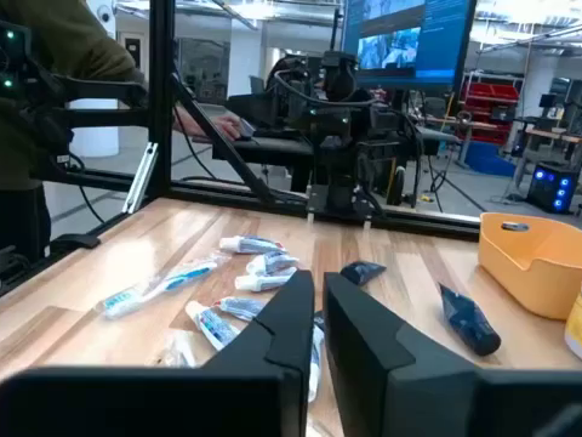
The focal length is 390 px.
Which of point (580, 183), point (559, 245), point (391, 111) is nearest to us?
point (559, 245)

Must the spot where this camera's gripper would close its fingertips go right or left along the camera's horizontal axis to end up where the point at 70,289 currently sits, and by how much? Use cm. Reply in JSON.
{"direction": "left", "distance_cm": 25.7}

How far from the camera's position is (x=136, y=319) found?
0.401m

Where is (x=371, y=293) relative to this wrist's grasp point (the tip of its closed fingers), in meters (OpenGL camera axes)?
(0.097, -0.078, -0.408)

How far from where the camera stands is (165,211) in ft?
2.345

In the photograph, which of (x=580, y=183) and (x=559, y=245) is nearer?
(x=559, y=245)

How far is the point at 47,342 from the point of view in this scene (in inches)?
13.78

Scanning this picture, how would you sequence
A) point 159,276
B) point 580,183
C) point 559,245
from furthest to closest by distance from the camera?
point 580,183
point 559,245
point 159,276

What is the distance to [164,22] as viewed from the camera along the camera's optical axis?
682 mm

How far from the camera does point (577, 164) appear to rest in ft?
14.921

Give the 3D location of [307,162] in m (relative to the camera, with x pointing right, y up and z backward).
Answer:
(0.048, 0.169, -1.188)

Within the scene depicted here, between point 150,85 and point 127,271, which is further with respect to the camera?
point 150,85

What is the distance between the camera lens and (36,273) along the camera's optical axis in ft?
1.506

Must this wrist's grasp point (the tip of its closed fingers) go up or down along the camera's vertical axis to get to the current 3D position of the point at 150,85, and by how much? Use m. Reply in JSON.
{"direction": "up", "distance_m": 0.266}

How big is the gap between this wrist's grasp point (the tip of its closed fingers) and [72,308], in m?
0.385

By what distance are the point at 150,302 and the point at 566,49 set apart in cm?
595.9

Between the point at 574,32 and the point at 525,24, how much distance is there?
533 millimetres

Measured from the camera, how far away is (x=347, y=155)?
2.353ft

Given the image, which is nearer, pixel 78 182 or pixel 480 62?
pixel 78 182

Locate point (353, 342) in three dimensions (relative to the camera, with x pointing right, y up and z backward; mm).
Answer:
(12, -23, -75)

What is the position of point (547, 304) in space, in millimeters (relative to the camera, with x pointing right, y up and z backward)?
(319, -107, -496)

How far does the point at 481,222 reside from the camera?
0.654 m

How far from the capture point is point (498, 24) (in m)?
4.808

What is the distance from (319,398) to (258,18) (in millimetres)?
5201

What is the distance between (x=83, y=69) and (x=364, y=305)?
34.77 inches

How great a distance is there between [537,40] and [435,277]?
5.550m

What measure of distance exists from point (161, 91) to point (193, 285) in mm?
417
